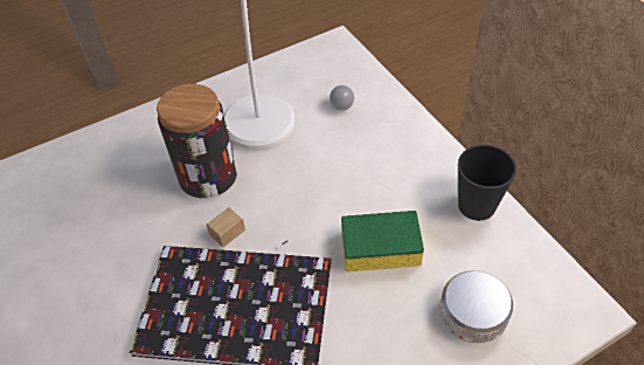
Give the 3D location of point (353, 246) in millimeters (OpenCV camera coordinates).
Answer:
(40, 81, 799)

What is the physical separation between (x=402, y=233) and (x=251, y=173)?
0.254m

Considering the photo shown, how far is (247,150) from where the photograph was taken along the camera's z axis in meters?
0.962

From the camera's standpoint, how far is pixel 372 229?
813 millimetres

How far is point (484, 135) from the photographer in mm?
1529

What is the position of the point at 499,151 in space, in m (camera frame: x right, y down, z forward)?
(0.235, -0.041, 0.831)

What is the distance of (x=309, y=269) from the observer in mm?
811

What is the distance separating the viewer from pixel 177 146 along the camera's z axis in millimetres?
820

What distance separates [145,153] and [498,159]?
0.521 meters

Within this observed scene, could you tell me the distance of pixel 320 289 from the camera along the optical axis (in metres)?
0.791

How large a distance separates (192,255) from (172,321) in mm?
96

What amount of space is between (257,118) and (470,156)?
1.096 feet

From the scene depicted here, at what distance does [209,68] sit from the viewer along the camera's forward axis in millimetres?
2251

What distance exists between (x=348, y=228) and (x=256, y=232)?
5.29 inches

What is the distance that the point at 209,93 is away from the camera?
0.826 metres

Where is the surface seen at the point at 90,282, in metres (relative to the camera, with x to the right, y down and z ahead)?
(-0.303, 0.131, 0.825)

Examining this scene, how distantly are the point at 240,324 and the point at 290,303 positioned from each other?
0.067 metres

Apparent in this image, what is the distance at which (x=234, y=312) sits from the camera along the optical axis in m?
0.776
